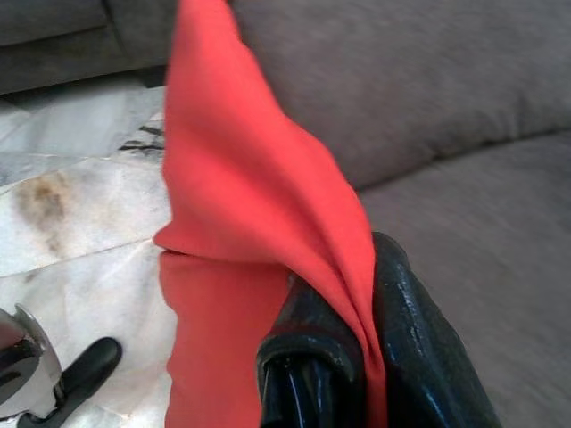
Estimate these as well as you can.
Given point column 503, row 342 and point column 398, row 218, the farther one from the lens is point column 398, row 218.
Depth-wise, of point column 95, row 246 and point column 411, row 71, the nearer is point column 411, row 71.
The real-world distance between point column 95, row 246 and point column 481, row 106 is approximately 78 centimeters.
Point column 120, row 283 and point column 508, row 402 sit about 70 centimeters from each other.
From the viewpoint of this photo, point column 508, row 402 is 27 centimeters away.
From the camera's viewpoint, the closer of point column 120, row 283 and point column 481, row 106 is point column 481, row 106.
The distance separating point column 398, row 218 and point column 411, row 71 is roughly 13 centimeters.
